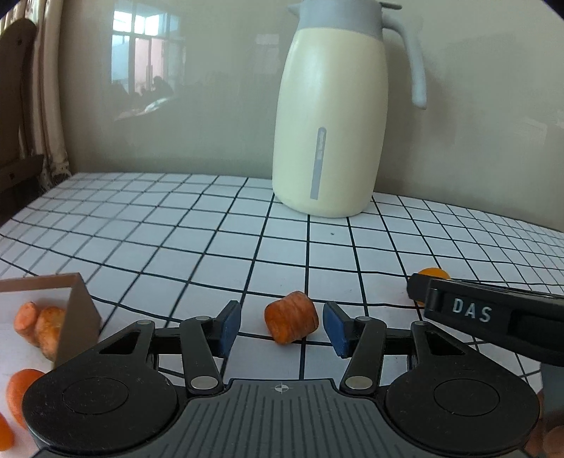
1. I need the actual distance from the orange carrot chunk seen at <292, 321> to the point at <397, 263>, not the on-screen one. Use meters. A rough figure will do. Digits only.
0.14
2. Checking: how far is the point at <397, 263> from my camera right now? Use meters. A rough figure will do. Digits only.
0.24
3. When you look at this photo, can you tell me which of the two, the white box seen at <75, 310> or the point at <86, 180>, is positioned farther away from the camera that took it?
point at <86, 180>
